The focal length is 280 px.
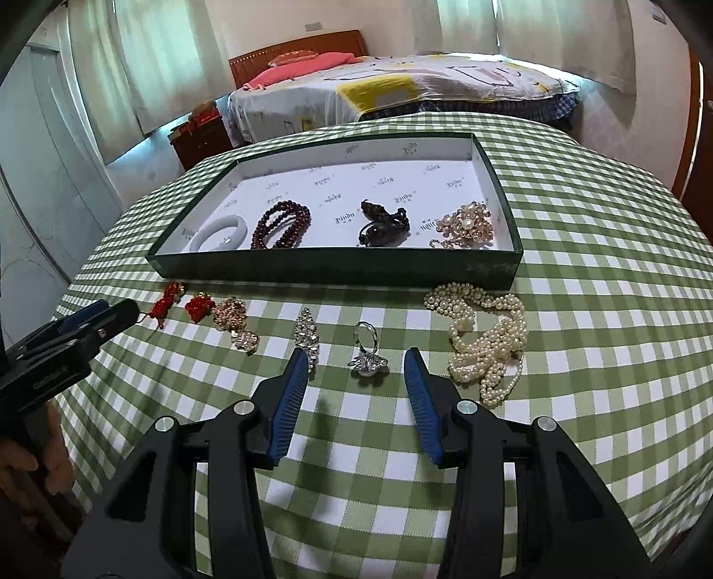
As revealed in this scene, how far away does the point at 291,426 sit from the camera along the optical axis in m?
0.083

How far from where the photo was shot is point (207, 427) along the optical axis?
7.0cm

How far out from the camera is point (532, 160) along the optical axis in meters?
0.278

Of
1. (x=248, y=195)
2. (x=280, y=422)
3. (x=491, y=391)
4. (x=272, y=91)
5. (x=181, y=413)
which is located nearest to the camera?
(x=280, y=422)

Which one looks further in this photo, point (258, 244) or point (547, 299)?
point (258, 244)

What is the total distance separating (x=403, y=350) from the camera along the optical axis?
5.95 inches

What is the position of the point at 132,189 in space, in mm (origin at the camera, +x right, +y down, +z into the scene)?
(-2081, -910, 1784)

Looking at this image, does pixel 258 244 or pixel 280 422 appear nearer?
pixel 280 422

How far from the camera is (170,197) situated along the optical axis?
0.433 m

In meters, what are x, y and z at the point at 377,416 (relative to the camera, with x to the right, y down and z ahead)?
(0.011, 0.066, 0.128)

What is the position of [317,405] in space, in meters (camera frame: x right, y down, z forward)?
(-0.021, 0.064, 0.138)

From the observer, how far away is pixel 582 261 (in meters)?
0.163

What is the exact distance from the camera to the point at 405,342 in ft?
0.505

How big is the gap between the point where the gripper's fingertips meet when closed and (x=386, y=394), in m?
0.025

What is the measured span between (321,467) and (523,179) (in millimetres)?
321

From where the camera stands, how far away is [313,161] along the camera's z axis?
33.1 centimetres

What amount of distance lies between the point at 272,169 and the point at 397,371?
0.327 metres

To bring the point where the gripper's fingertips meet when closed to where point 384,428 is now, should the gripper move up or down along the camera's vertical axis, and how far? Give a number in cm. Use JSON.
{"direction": "down", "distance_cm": 3.4}

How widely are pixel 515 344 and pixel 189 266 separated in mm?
254

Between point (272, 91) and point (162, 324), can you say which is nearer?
point (162, 324)

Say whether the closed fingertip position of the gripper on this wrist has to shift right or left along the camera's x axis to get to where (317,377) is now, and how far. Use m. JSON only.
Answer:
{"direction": "left", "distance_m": 0.023}

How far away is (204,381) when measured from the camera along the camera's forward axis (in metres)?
0.158

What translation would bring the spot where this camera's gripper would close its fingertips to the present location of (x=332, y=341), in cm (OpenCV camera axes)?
(-1.6, -0.4, 3.4)

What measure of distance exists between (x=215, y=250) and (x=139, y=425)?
0.602 feet

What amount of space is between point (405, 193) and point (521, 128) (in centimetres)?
38.2

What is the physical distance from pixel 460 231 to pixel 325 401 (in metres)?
0.150

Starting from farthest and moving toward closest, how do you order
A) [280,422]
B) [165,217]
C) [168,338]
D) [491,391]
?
[165,217] → [168,338] → [491,391] → [280,422]
